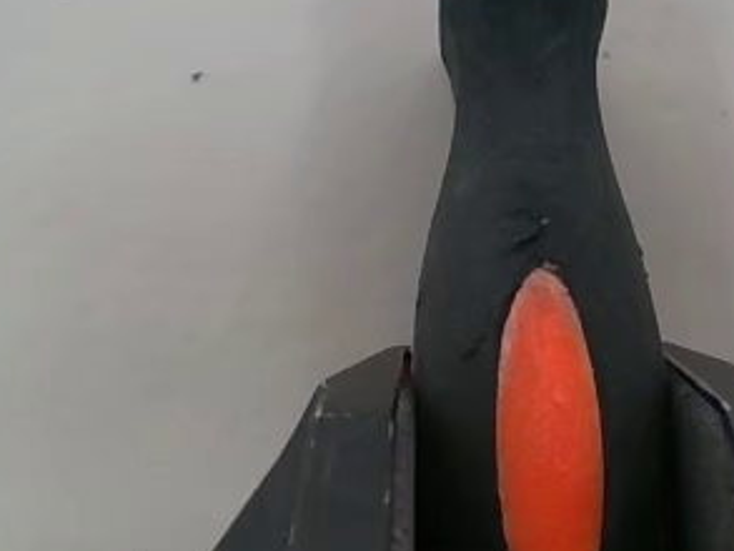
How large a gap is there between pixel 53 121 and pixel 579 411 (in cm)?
7.0

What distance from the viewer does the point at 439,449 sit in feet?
0.26

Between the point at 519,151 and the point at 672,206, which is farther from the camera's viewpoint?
the point at 672,206

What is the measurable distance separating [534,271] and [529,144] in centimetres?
1.4

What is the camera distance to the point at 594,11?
9.7 cm

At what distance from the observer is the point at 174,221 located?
11.1 centimetres

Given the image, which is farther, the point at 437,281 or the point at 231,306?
the point at 231,306

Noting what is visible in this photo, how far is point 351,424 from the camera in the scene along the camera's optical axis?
0.246 ft

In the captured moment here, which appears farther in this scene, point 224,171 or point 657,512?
point 224,171

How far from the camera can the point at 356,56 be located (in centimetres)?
11.7

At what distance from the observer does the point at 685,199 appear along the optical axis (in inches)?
4.36

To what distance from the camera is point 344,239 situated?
0.359ft

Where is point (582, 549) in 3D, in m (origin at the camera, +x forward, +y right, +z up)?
(0.074, 0.016, -0.021)

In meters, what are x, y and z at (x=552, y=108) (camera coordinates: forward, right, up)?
(0.092, 0.017, 0.015)

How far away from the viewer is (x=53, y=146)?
0.11m

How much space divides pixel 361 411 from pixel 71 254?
0.05 m

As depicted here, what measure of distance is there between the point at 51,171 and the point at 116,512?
39 millimetres

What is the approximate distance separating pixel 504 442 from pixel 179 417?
0.132ft

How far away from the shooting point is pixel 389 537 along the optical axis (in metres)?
0.06

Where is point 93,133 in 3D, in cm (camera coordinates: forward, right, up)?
(11.5, -3.0, 1.6)
